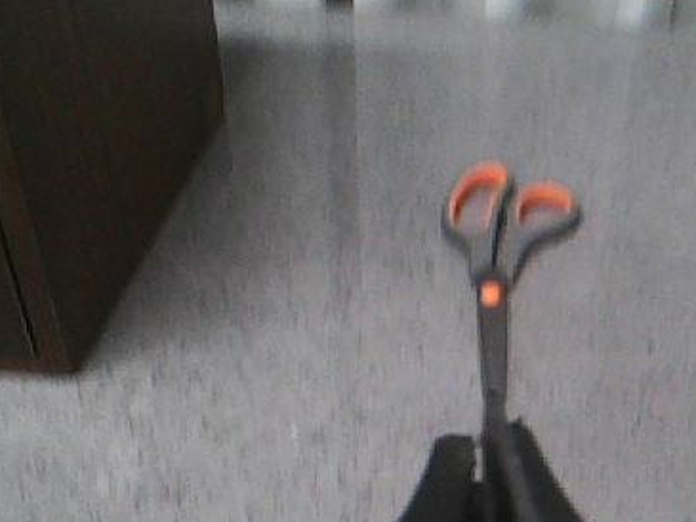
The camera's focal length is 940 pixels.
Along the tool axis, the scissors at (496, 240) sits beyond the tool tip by 38.3 centimeters.
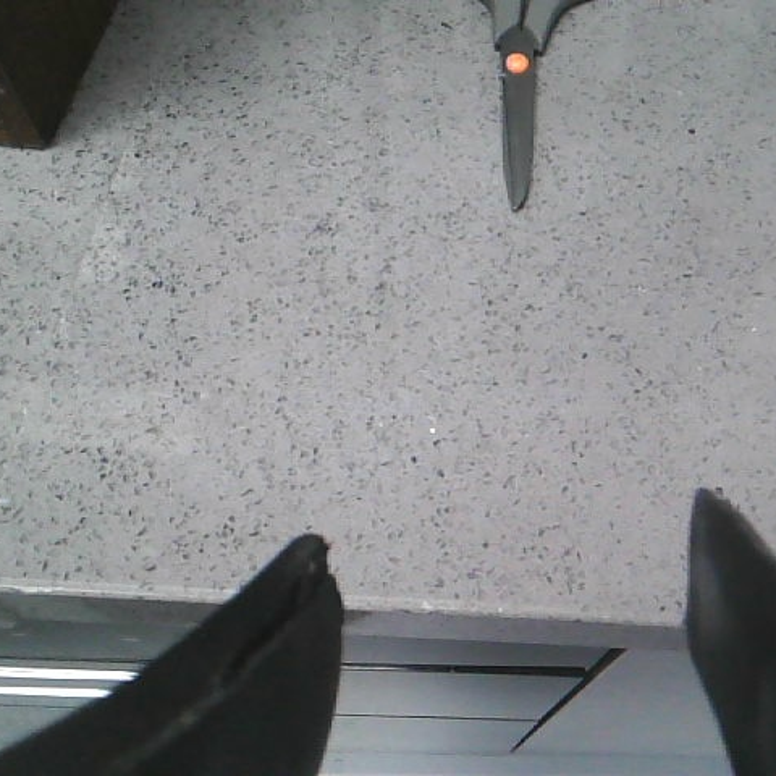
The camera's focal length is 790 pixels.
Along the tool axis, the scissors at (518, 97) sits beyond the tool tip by 27.1 centimeters.
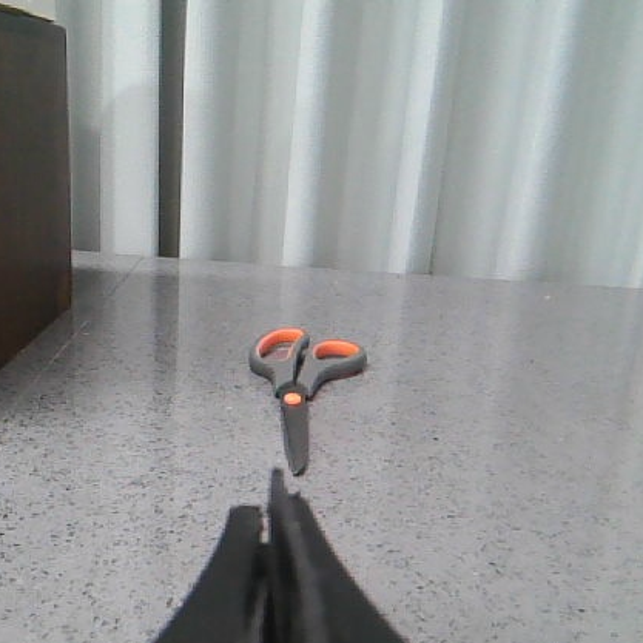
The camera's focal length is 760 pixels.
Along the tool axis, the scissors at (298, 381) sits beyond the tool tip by 33.3 centimeters.
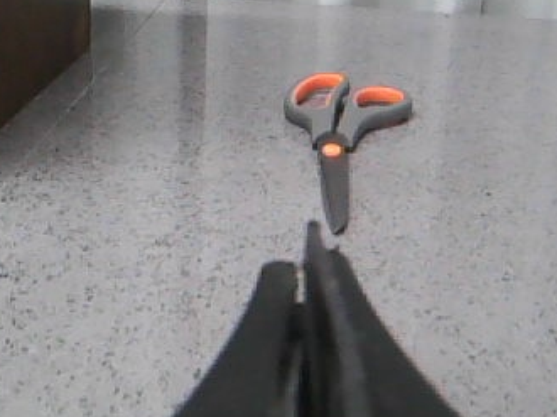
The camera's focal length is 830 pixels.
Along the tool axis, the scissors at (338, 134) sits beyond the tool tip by 32.3 centimeters.
